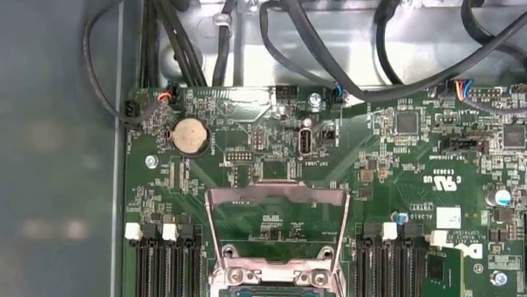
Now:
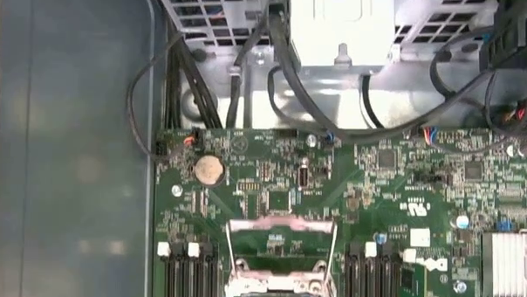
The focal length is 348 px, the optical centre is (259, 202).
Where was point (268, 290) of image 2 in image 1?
[262, 282]
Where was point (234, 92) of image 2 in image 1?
[222, 45]
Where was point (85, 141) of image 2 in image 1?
[8, 74]
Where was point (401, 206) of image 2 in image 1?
[426, 179]
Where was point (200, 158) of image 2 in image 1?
[179, 121]
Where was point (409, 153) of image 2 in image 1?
[435, 114]
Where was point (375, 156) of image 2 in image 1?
[393, 119]
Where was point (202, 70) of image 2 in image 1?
[185, 21]
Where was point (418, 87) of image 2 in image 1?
[443, 38]
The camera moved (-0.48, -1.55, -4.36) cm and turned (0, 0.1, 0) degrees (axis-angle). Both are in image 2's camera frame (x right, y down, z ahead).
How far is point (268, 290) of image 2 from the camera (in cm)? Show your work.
Match in image 1: (262, 282)
Lens distortion: small
Corrected for the turn = (262, 282) rotated by (0, -0.1, 0) degrees = (261, 282)
Disparity in y = 282 - 290 = -8 px, too small to triangulate
Depth ≈ 23.5 cm
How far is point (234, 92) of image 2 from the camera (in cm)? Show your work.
Match in image 1: (222, 45)
Lens distortion: small
Corrected for the turn = (222, 45) rotated by (0, -0.1, 0) degrees = (221, 45)
Disparity in y = 45 - 92 = -47 px
Pixels from centre = 45 - 202 = -157 px
Depth = (focal length · move down - pixels from centre · move ahead) / disparity = (348 · (-1.55) - (-157) · (-4.36)) / (-47) = (-539.4 - 684.52) / (-47) = -1223.92 / (-47) = 26.0 cm
